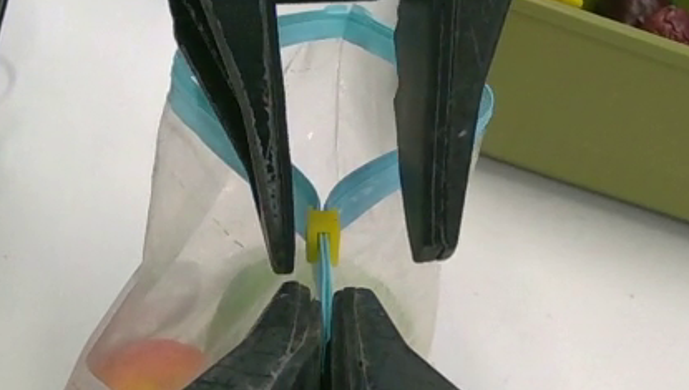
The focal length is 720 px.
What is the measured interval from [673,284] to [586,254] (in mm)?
70

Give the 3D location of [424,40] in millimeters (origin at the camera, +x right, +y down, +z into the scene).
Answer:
(18, -34, 160)

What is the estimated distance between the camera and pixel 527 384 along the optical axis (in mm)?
461

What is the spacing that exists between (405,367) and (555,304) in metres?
0.438

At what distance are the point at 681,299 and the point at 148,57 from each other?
463 millimetres

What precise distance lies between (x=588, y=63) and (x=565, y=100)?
0.037 metres

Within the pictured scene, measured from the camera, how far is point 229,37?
14.4cm

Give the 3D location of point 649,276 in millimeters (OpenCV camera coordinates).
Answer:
(234, 63, 548)

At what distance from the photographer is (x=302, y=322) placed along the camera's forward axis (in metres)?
0.123

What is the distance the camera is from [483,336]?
479mm

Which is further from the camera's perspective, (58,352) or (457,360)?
(457,360)

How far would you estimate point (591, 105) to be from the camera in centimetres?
50.5

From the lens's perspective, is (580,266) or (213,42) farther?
(580,266)

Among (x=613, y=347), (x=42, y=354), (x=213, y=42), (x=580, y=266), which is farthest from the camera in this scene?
(x=580, y=266)

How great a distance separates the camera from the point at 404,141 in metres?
0.176

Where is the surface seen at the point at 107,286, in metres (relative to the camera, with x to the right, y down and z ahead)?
(-0.148, 0.057, 0.444)

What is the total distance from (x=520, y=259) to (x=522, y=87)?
0.415 ft

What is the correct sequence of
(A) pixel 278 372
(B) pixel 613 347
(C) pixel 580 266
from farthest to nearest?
(C) pixel 580 266
(B) pixel 613 347
(A) pixel 278 372

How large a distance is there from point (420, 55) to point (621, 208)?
0.482 m

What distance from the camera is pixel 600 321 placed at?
509mm

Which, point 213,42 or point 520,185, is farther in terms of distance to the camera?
point 520,185

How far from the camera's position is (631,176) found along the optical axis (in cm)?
55.1

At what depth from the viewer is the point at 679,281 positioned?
0.551 meters
